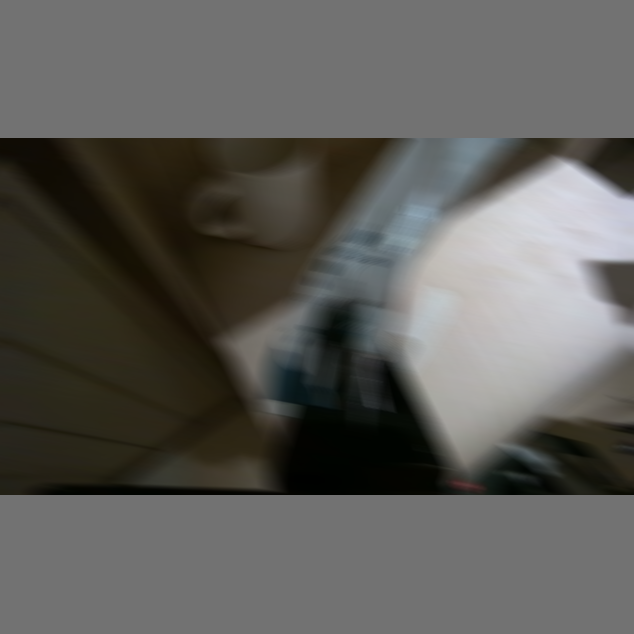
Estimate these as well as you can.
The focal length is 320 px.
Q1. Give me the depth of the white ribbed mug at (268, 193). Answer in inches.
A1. 11.0

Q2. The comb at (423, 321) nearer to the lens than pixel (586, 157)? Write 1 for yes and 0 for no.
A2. 1

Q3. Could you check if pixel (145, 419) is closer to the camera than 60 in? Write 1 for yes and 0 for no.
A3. 1

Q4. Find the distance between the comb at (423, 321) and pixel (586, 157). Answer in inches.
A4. 12.2

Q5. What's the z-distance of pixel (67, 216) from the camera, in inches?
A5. 4.9

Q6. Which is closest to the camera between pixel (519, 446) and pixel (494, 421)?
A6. pixel (494, 421)

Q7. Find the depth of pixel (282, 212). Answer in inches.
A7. 12.0

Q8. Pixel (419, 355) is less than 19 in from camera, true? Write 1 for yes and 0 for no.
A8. 1

